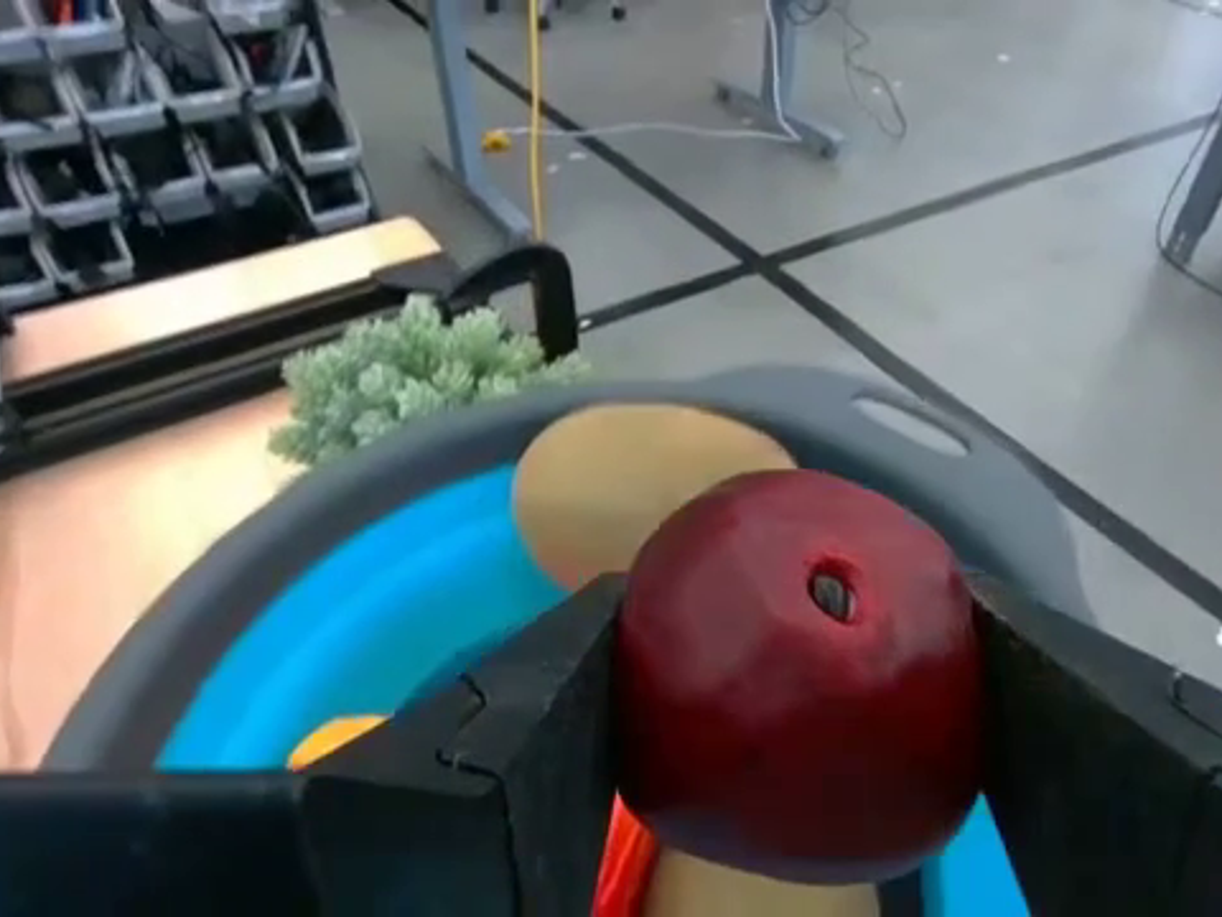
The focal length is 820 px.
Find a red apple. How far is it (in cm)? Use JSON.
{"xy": [805, 676], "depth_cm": 8.0}
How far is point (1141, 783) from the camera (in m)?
0.06
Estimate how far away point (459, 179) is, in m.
2.47
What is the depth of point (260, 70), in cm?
186.6
